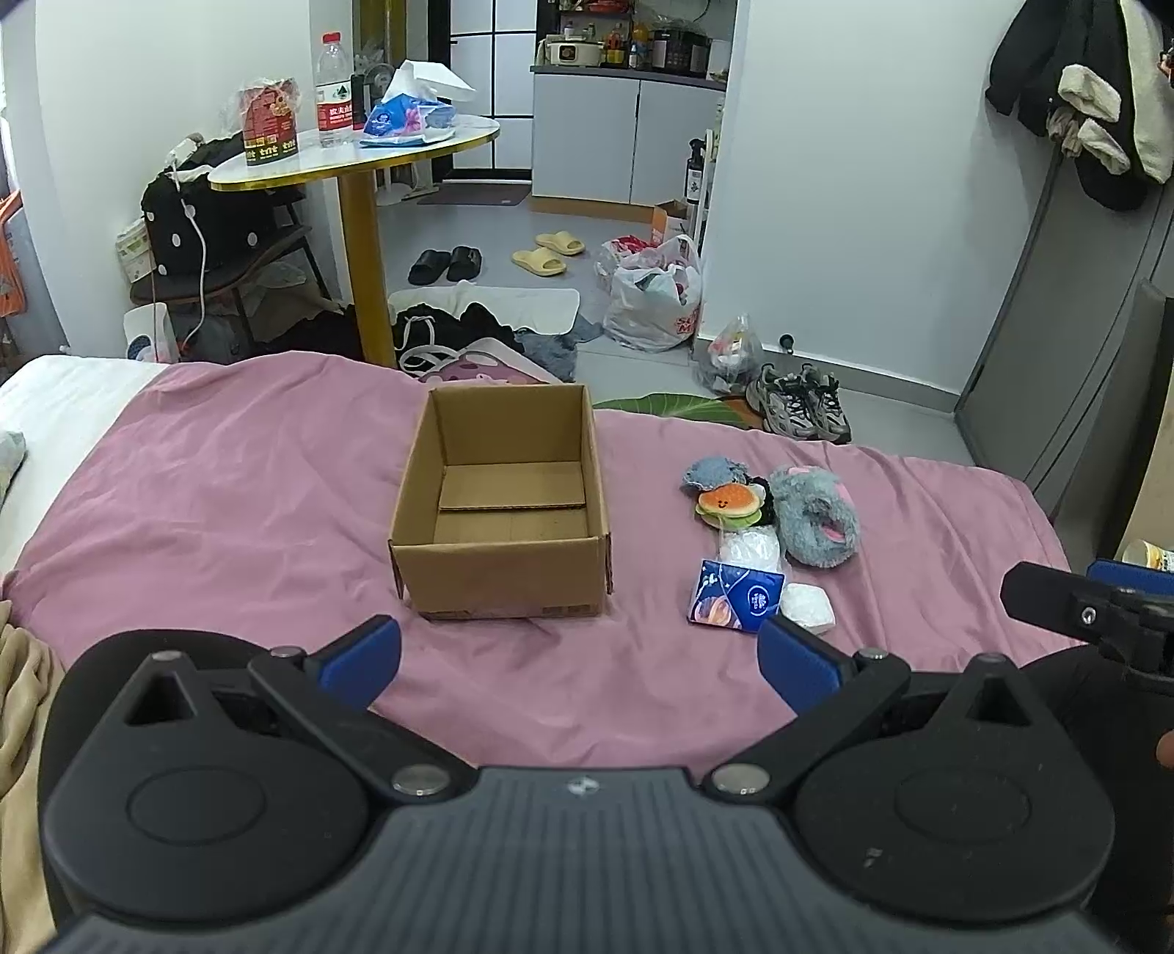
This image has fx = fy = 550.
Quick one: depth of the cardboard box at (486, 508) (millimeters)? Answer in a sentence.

Along the camera's viewing axis, the cardboard box at (486, 508) is 502 mm out.

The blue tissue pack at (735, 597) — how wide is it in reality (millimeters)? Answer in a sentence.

For the blue tissue pack at (735, 597), the width is 51 mm.

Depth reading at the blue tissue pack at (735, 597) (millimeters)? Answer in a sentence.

Looking through the camera, the blue tissue pack at (735, 597) is about 418 mm away.

